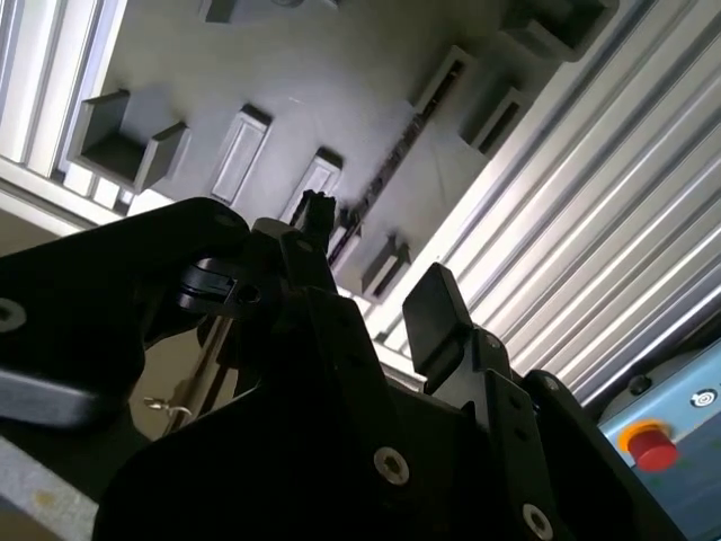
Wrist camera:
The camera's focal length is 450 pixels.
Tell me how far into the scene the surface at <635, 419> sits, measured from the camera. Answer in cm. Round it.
about 32 cm
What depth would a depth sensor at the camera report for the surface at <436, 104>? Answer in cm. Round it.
about 23 cm
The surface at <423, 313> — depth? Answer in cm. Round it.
about 14 cm
